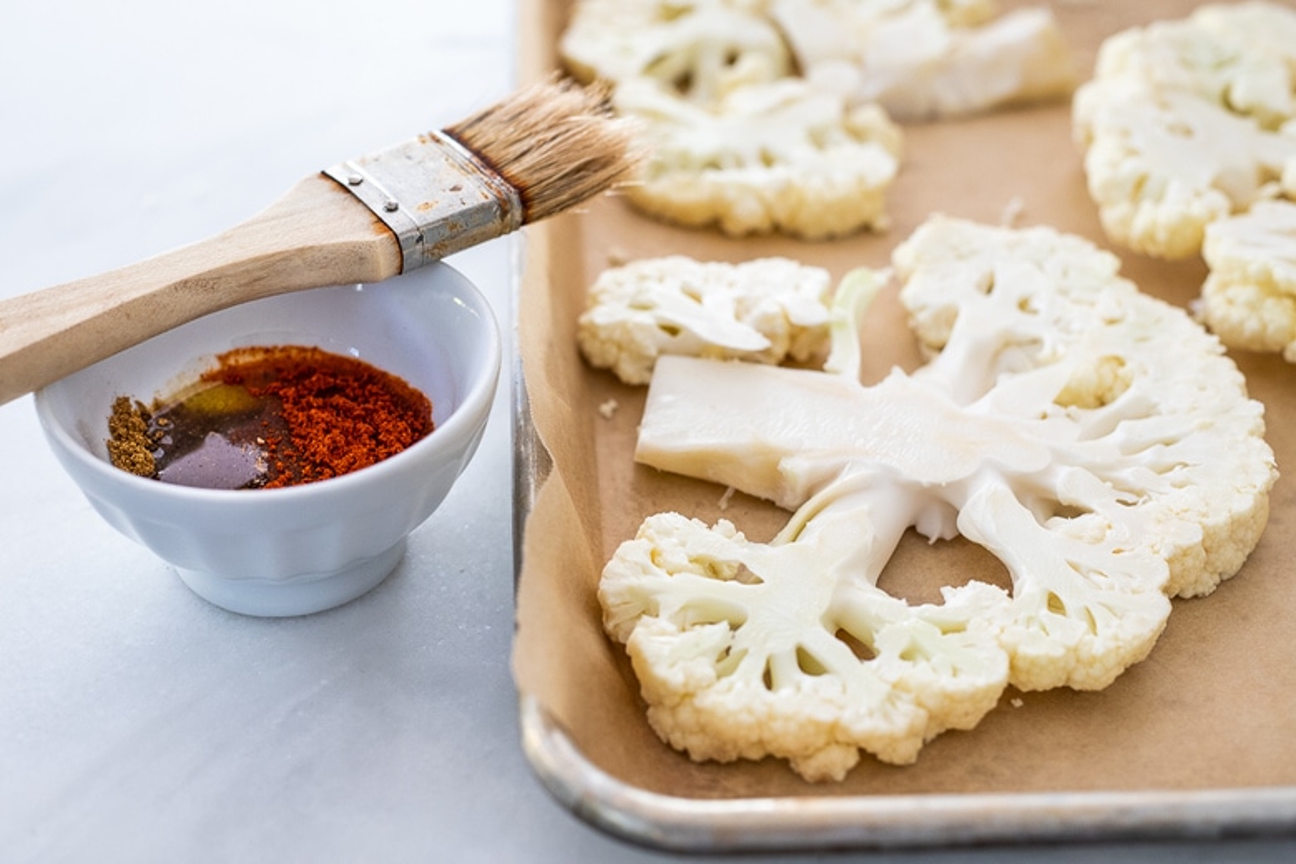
1. Next: the white cauliflower at [937, 457] or the white ceramic bowl, which is closer to the camera?
white ceramic bowl
2. Would you say pixel [987, 716] sits under 100 cm away from the camera?
yep
3. Estimate the true distance between pixel [987, 716] and the white ceramic bowl at [301, 517]. In centimetres, please.
16.5
4. What depth does the camera see pixel [311, 665] at (centimetres)?
49.3
5. Give the depth of pixel [57, 592] relative to the camera. In centimetres, please.
51.2
